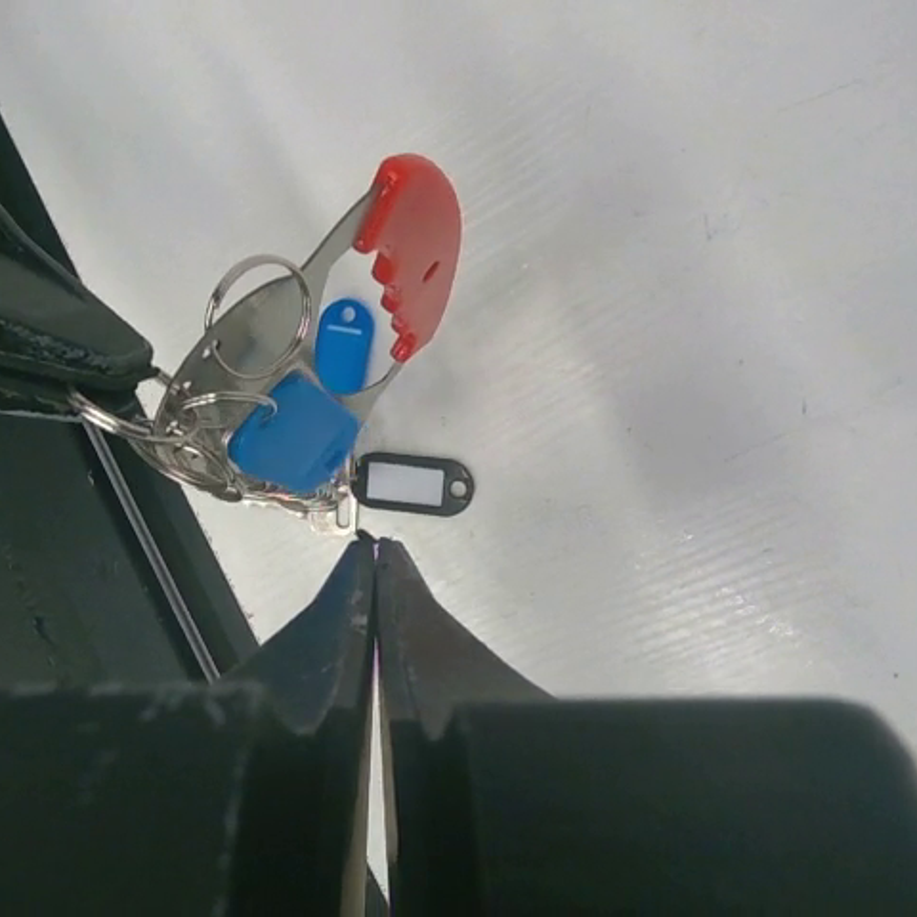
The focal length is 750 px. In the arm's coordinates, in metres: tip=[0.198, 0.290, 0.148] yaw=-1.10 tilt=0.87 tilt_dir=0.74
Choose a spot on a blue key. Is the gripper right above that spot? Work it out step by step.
Blue key: pixel (293, 447)
Where the gripper would land: (490, 495)
Offset right in the picture: about -0.015 m
Offset up in the picture: about 0.022 m
Picture right, in the arm's axes = (cos(yaw), sin(yaw)) = (cos(-1.10), sin(-1.10)) = (0.454, -0.891)
Picture up, in the arm's axes = (-sin(yaw), cos(yaw)) = (0.891, 0.454)
Move = offset right * picture right + offset up * picture up = -0.015 * (0.454, -0.891) + 0.022 * (0.891, 0.454) = (0.013, 0.023) m
Goal = tip + move = (0.198, 0.290) + (0.013, 0.023) = (0.211, 0.313) m
Length of the move = sqrt(0.013^2 + 0.023^2) = 0.026 m
Lined up (within 0.02 m)? 0.026 >= 0.02, so no
